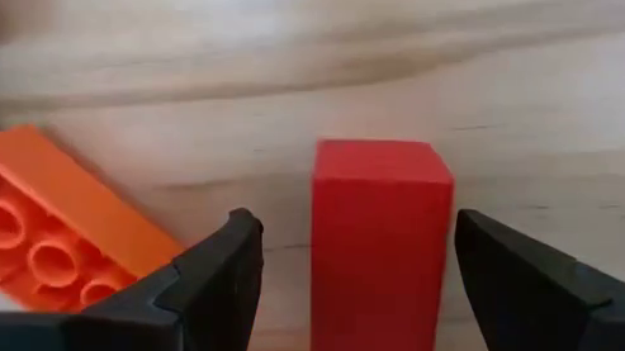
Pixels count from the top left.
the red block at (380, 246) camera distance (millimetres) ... 88
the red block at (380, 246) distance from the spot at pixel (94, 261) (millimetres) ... 73
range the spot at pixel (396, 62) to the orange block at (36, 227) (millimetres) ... 100
